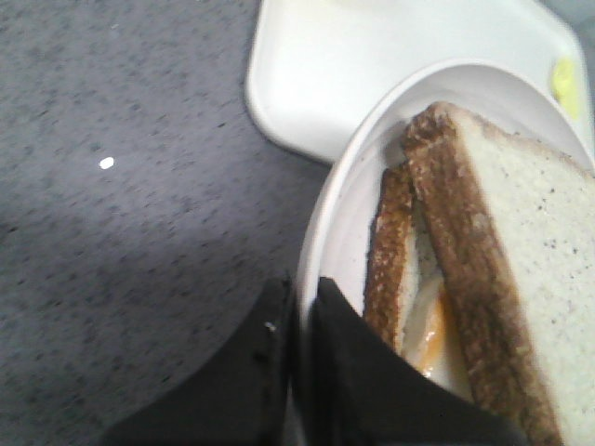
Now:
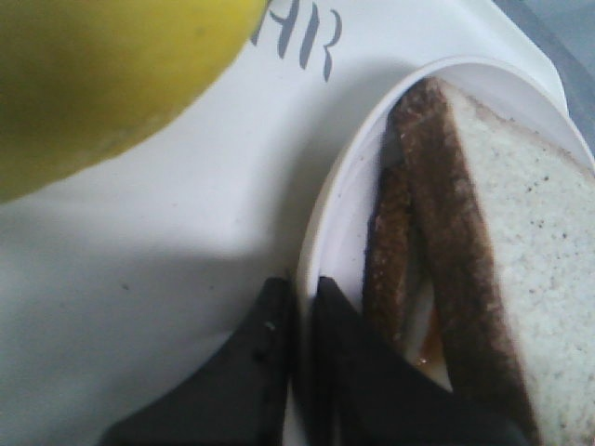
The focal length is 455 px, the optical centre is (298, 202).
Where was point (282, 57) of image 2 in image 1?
out of view
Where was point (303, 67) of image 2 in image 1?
out of view
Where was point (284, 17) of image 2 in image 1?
out of view
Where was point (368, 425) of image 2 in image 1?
on the gripper
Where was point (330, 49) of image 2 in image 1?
out of view
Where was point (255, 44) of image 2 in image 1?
out of view
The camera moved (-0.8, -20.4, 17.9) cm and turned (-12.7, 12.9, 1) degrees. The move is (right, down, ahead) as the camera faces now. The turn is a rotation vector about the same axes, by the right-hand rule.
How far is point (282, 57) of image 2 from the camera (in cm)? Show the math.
In image 1: out of view, so can't triangulate
Depth ~ 15.8 cm
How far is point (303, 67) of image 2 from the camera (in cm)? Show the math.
In image 1: out of view, so can't triangulate
Depth ~ 16.5 cm
